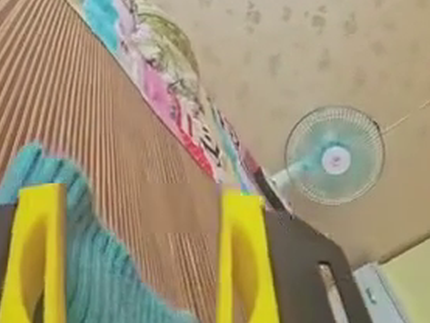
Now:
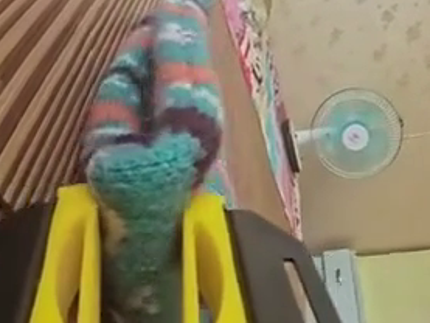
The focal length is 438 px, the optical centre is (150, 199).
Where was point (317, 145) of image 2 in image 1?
[299, 182]
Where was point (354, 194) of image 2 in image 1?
[354, 208]
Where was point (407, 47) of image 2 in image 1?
[349, 43]
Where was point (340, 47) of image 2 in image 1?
[283, 72]
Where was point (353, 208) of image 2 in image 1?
[358, 222]
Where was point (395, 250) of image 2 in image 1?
[414, 242]
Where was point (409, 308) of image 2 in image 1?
out of view
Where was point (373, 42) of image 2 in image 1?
[314, 53]
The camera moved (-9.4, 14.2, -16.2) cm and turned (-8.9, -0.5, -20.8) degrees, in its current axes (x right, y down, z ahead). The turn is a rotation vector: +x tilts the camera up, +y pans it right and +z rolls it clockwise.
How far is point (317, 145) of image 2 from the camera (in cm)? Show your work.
Same point in image 1: (299, 182)
Lens distortion: too large to triangulate
Estimated depth ≈ 201.4 cm
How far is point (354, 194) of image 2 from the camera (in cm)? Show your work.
Same point in image 1: (354, 208)
Lens distortion: too large to triangulate
Estimated depth ≈ 260.2 cm
